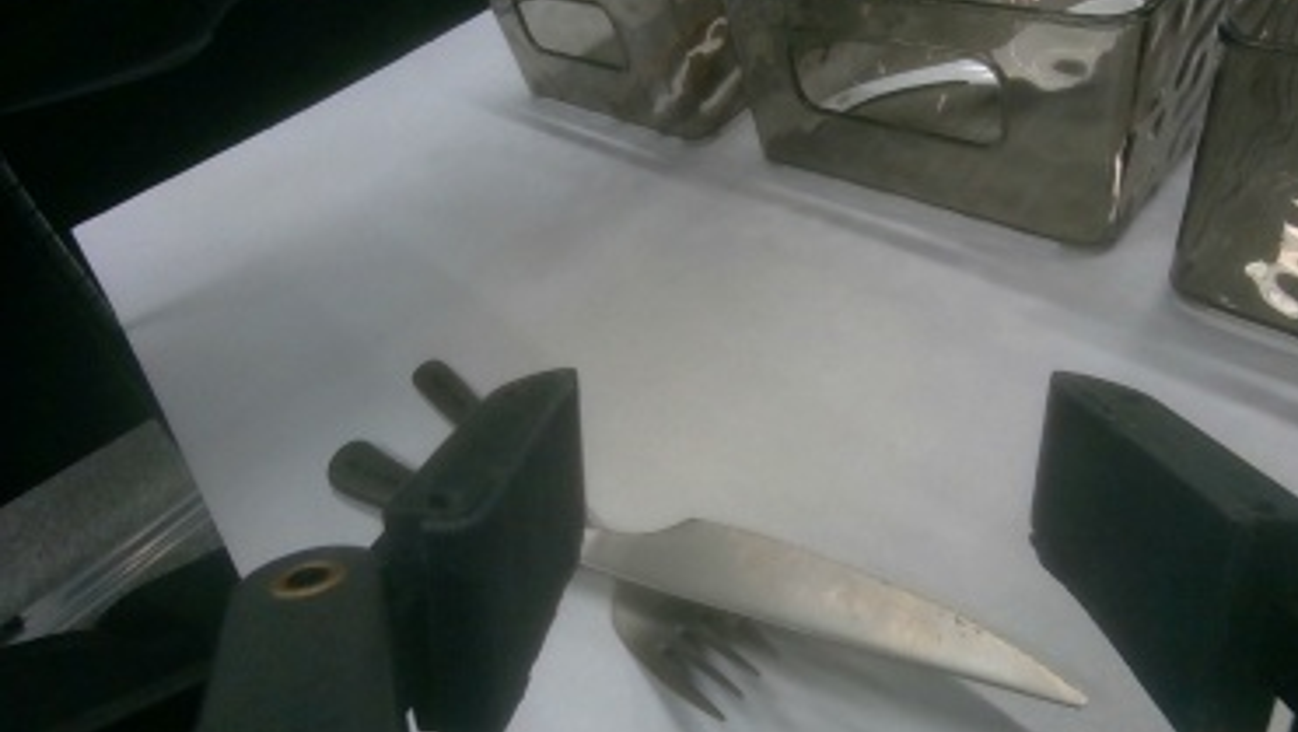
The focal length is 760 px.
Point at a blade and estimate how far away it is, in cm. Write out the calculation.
Location: (722, 569)
Opposite edges: (831, 638), (851, 568)
Apparent size = √((851 − 831)² + (638 − 568)²) = 73 px
Actual size ≈ 1.6 cm
Distance from the camera = focal length × actual size / apparent size = 760 × 1.6 / 73 = 16.7 cm
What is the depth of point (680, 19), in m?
0.310
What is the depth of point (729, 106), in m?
0.348
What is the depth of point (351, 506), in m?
0.243
